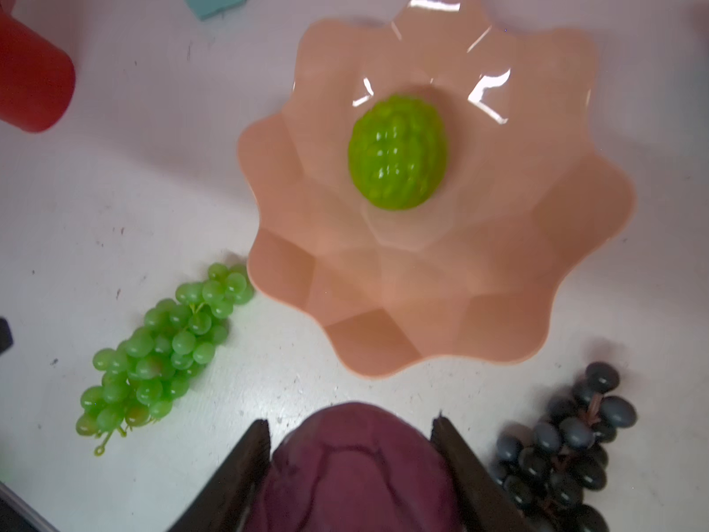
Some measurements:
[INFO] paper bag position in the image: not in frame
